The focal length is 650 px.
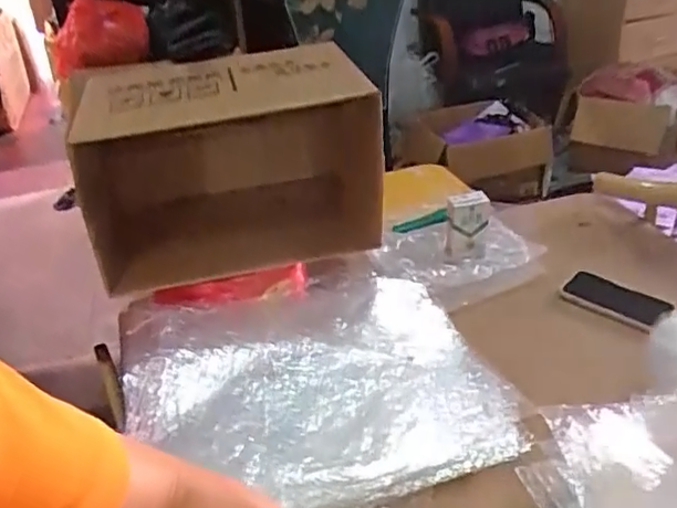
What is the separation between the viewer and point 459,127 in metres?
2.388

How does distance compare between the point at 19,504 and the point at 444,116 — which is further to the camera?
the point at 444,116

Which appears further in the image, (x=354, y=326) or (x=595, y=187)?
(x=595, y=187)

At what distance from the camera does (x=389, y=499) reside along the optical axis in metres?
0.740

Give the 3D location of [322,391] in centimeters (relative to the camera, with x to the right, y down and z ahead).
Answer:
(-2.1, 18.1, 85.8)

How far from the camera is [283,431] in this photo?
2.671ft

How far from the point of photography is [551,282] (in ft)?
3.457

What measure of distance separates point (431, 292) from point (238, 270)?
308mm

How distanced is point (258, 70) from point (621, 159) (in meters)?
2.047

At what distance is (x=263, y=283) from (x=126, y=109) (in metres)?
0.315

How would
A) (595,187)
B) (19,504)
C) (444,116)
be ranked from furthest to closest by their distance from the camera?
(444,116) > (595,187) > (19,504)

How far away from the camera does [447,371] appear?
0.879 meters

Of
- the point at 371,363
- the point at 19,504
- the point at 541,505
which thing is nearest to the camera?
the point at 19,504

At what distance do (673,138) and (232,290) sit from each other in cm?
216.5

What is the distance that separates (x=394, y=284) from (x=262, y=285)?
200mm

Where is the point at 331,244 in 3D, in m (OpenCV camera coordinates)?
(-0.011, -0.014, 0.970)

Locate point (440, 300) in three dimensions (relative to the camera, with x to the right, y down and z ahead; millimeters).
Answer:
(161, 74, 1024)

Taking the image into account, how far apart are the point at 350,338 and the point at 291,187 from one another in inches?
12.26

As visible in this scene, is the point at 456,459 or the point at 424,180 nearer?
the point at 456,459

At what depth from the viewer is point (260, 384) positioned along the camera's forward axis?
0.874 m

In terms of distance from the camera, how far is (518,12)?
2.309 m

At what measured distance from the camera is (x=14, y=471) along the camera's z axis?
0.850 feet

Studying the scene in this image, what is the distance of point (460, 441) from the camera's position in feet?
2.591
